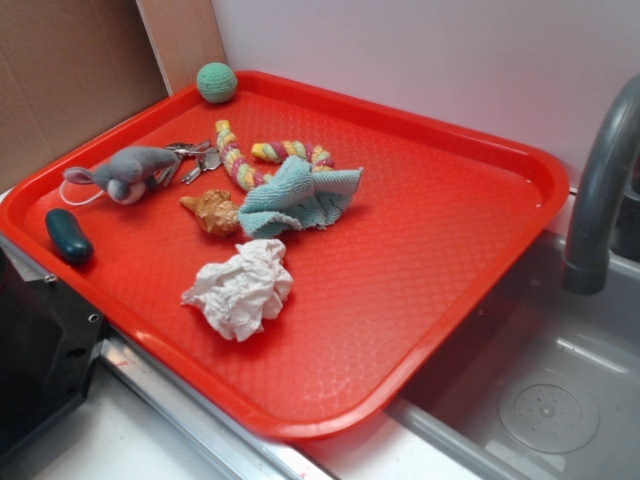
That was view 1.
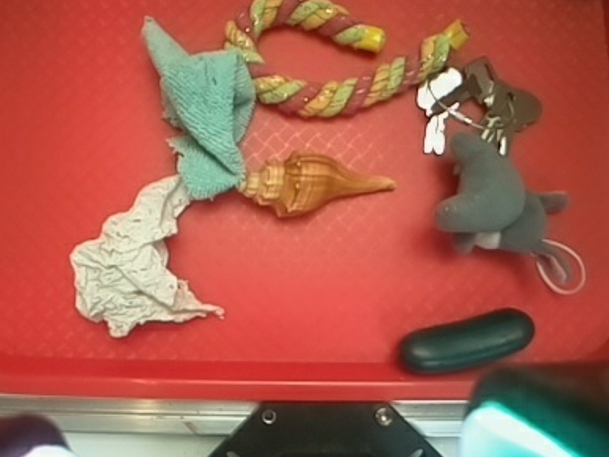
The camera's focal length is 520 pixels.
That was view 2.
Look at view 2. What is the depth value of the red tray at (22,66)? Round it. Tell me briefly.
Depth: 29 cm.
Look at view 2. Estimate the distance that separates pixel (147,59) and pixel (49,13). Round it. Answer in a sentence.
I get 6 cm.
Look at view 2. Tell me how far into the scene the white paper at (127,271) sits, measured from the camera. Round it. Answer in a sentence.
That's 27 cm.
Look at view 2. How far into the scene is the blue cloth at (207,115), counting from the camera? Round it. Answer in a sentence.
It's roughly 27 cm from the lens.
